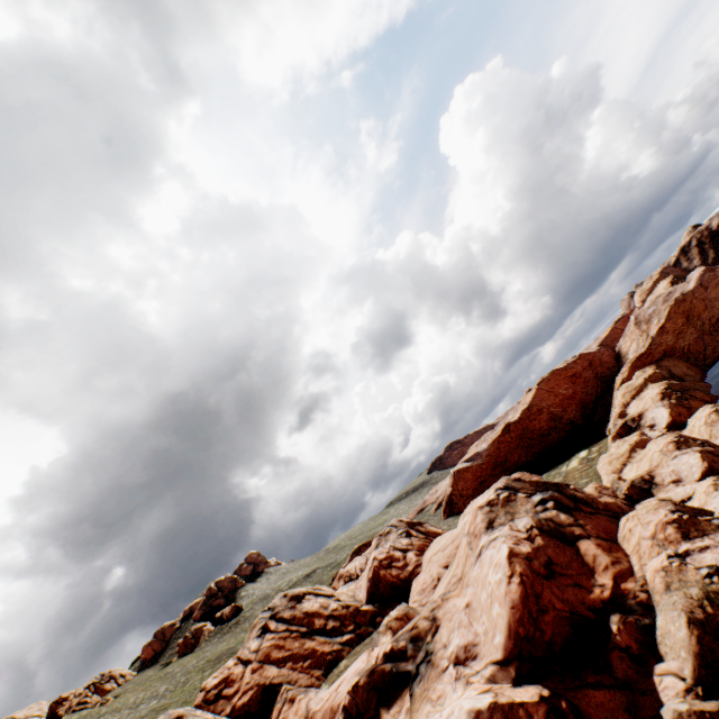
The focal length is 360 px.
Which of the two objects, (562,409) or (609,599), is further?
(562,409)

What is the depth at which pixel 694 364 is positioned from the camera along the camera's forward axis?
40.6 m

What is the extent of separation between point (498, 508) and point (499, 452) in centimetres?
3437

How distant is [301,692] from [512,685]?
1937cm

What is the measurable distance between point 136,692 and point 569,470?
71635mm

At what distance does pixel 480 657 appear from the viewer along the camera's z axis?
57.5 ft

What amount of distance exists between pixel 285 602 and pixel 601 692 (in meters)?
33.3

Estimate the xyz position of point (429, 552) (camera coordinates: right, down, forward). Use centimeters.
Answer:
(746, 2047, 3819)

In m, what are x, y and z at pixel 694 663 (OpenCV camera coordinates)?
(10.76, 9.75, 11.53)

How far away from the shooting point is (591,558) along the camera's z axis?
1758 cm

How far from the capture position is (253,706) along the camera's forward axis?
27672 mm

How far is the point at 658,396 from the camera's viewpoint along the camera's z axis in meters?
34.5

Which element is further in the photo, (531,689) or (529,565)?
(529,565)

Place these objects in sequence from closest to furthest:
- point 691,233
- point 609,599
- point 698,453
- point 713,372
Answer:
1. point 609,599
2. point 698,453
3. point 713,372
4. point 691,233

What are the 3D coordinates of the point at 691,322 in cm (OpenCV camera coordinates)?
(3792, -417, 4106)

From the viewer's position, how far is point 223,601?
75.1m

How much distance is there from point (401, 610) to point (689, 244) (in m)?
87.3

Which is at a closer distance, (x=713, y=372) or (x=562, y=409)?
(x=713, y=372)

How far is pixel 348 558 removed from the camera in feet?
204

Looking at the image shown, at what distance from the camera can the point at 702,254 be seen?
70188 mm

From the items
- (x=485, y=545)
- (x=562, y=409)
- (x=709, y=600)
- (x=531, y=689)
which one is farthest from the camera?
(x=562, y=409)

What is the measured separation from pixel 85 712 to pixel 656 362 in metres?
92.1

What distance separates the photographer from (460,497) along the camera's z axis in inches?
2185
